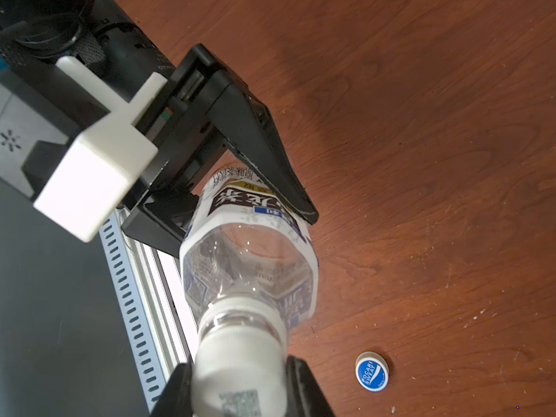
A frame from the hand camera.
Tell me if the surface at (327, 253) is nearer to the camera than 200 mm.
no
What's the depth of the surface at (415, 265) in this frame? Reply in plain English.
The depth of the surface at (415, 265) is 365 mm.
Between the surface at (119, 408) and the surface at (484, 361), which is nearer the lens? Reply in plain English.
Between the surface at (484, 361) and the surface at (119, 408), the one that comes first in depth is the surface at (484, 361).
